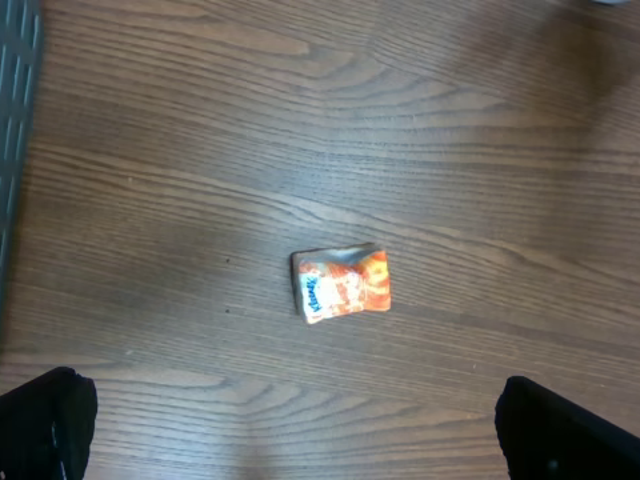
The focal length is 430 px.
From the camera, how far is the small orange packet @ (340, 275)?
around 34.1 centimeters

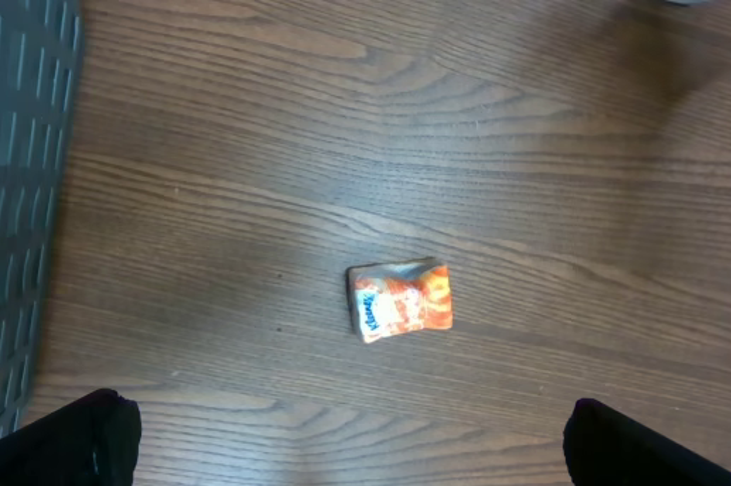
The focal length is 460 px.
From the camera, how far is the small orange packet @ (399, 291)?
around 34.1 centimeters

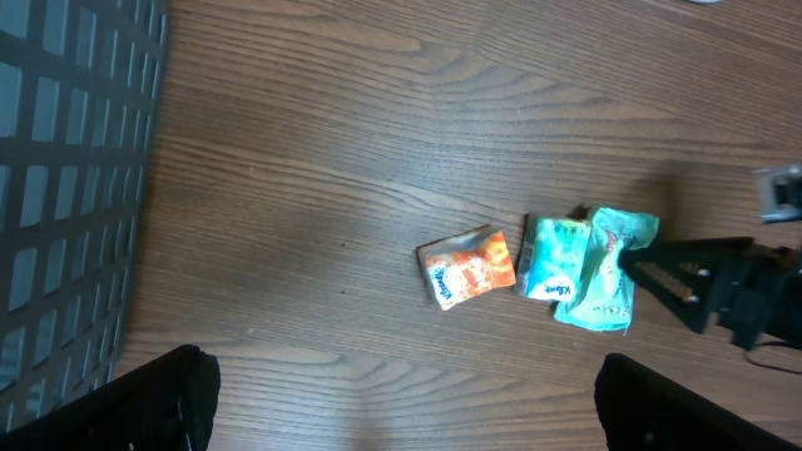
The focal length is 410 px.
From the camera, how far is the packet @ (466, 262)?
around 34.0 centimeters

